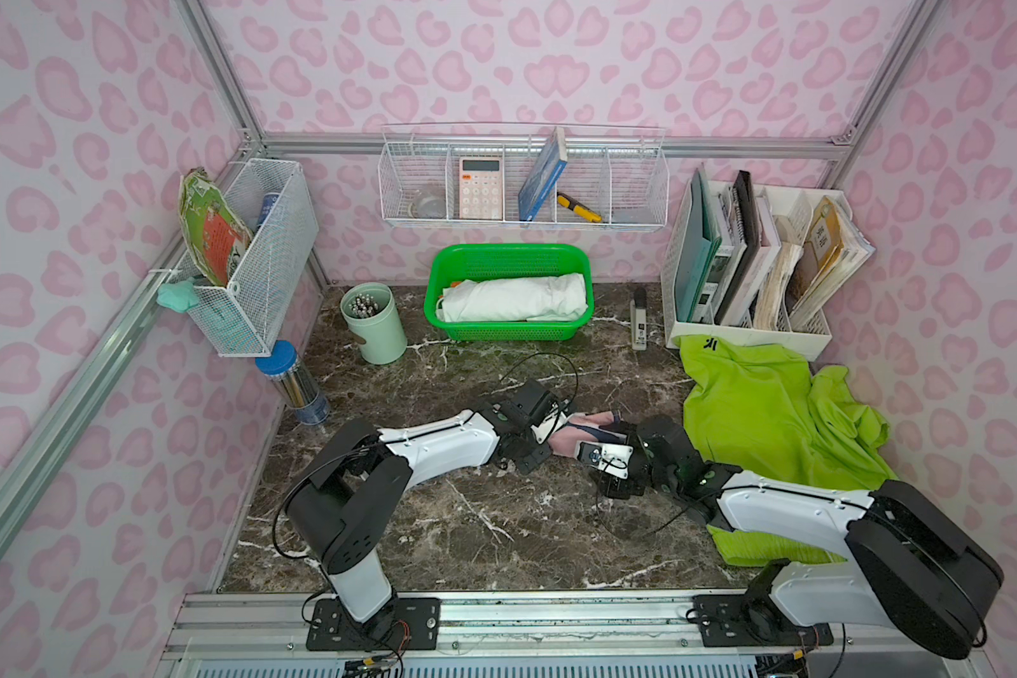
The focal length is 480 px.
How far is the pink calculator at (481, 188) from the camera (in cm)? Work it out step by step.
Edges: (481, 156), (481, 219)
True size: about 12.6 cm
Size in the image = 219 - 156 = 63 px
Distance from the camera = focal length * true size / size in the image = 480 * 12.6 / 63 = 96.0 cm
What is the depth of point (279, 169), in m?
1.010
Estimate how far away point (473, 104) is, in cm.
92.9
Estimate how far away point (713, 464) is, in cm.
69.9
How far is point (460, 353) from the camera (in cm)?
109.9
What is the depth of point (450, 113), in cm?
94.3
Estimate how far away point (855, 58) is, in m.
0.860
